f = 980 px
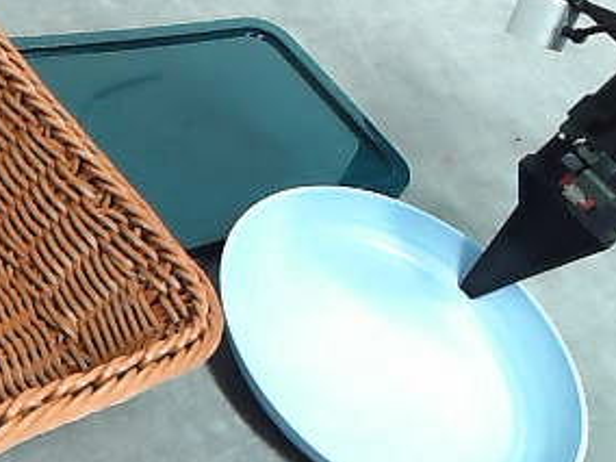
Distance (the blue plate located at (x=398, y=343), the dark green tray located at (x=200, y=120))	6.9 inches
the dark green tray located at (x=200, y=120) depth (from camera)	22.7 inches
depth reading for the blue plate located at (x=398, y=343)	20.3 inches
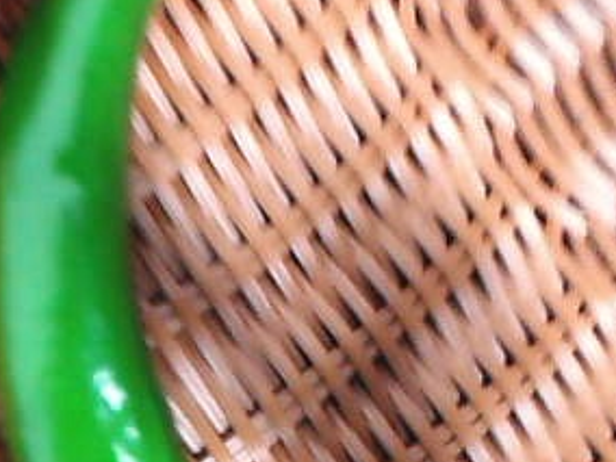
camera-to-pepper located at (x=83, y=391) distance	5.3 inches
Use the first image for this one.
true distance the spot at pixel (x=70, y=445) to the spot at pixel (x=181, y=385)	2.6 inches
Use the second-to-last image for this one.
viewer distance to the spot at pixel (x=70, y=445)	14.9 inches
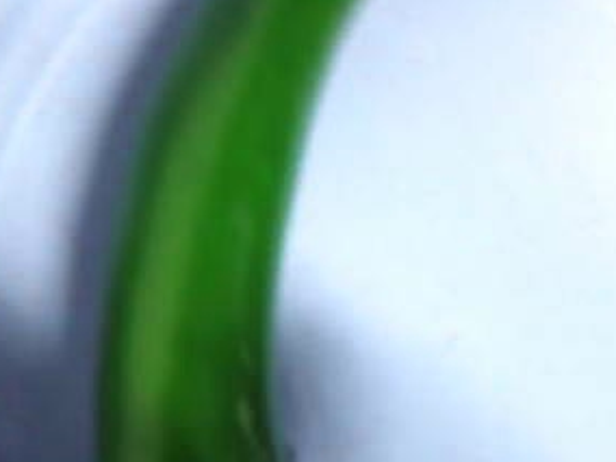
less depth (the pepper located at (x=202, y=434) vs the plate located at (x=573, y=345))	The pepper
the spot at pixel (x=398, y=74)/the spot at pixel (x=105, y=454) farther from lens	The spot at pixel (x=398, y=74)
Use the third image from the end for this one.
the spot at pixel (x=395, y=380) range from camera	19.4 inches
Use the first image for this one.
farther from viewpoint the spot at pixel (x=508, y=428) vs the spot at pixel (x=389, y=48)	The spot at pixel (x=389, y=48)
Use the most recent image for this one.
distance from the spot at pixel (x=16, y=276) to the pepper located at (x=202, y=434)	2.4 inches
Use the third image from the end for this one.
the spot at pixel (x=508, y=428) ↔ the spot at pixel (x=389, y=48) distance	13.6 inches
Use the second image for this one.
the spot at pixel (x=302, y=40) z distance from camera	6.8 inches
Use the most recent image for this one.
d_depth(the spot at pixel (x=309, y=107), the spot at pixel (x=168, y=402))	1.5 inches
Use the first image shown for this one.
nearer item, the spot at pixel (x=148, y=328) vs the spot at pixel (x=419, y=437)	The spot at pixel (x=148, y=328)
